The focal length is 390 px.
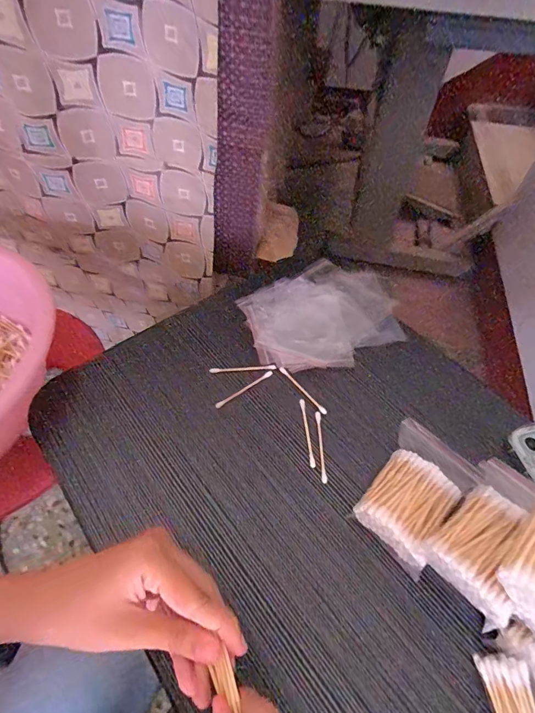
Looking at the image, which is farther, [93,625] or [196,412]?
[196,412]

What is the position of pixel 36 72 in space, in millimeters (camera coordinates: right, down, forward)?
(-235, -288, 399)

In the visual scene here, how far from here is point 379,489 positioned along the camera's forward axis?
0.324 meters

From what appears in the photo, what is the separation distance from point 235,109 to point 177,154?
0.291 ft

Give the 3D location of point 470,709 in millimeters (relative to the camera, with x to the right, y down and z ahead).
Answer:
(145, 253, 281)

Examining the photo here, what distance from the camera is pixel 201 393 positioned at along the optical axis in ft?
1.339

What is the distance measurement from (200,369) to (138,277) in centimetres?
33.7

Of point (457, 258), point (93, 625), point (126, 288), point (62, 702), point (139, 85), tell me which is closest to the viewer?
point (93, 625)

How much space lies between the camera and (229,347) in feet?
1.409

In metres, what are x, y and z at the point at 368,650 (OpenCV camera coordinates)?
(0.083, 0.240, 0.320)

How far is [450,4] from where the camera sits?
550mm

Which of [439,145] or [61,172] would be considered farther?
[439,145]

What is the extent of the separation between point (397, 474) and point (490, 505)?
0.226ft

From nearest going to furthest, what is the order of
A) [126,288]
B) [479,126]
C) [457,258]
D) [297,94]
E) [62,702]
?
[62,702], [297,94], [126,288], [457,258], [479,126]

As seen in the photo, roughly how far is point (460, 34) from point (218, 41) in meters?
0.472

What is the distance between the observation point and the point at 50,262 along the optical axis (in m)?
0.676

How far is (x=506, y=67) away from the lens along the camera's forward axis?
134.5 cm

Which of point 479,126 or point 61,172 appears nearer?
point 61,172

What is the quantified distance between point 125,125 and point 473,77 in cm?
148.0

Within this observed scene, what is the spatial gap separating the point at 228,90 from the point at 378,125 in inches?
16.20

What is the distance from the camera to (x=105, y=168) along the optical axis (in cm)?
50.0

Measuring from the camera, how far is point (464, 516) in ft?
0.945

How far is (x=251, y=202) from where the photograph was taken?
55.6 centimetres
